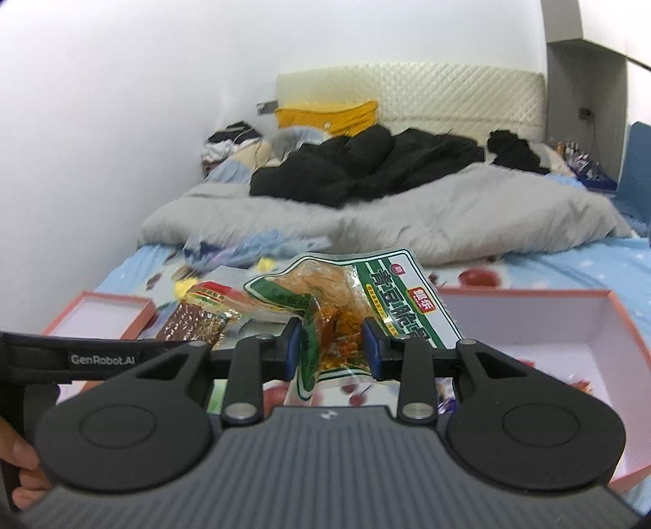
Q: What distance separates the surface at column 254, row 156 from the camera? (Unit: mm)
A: 1428 mm.
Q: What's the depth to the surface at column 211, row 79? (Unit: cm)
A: 176.5 cm.
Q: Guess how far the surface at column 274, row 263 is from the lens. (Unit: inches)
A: 21.1 in.
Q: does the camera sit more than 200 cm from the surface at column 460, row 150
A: No.
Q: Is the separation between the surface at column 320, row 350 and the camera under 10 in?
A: Yes.
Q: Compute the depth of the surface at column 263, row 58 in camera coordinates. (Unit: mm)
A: 1794 mm.
